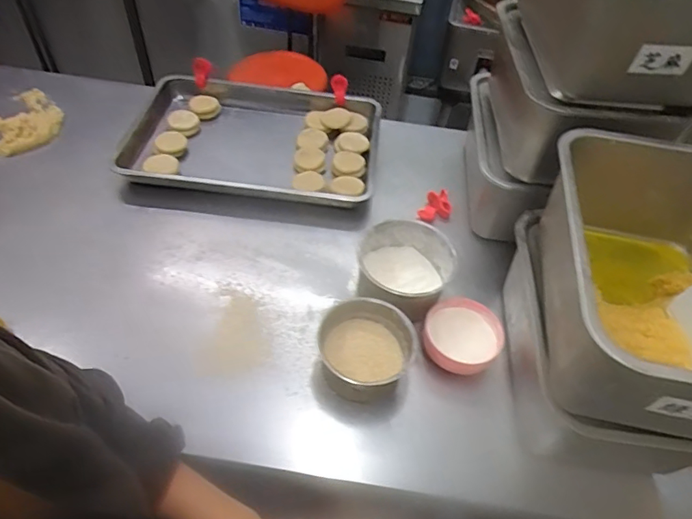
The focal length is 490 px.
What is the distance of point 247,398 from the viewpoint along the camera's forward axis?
677 mm

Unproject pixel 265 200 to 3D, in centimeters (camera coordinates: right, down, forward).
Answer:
(-14.4, -10.4, 87.7)

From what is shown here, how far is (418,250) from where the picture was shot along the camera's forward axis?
80.8 cm

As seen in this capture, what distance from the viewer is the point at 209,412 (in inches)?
26.04

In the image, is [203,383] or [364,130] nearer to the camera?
[203,383]

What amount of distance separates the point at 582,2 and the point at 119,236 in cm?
75.9

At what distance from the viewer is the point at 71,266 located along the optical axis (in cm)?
80.2

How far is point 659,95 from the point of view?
26.14 inches

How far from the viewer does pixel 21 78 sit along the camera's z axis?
1073 mm

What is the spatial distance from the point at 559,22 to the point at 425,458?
0.61m

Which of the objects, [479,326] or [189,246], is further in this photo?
[189,246]

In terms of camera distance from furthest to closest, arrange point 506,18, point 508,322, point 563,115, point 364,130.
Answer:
1. point 364,130
2. point 506,18
3. point 508,322
4. point 563,115

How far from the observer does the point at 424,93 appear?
7.965 ft

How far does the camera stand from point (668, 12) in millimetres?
559

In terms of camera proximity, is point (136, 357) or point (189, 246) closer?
point (136, 357)

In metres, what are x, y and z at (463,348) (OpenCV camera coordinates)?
(0.164, 0.125, 0.691)

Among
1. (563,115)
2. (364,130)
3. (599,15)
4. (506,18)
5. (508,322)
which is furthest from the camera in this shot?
(364,130)

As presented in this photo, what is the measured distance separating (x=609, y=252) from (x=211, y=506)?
0.59 meters

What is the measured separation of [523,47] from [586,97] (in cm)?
13.2

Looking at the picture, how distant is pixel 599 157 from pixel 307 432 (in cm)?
52.7

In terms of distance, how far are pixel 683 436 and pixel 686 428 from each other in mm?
24

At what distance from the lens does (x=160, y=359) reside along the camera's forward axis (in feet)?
2.32

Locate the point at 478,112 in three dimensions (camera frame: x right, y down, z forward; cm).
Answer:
(24.4, -27.1, 91.1)
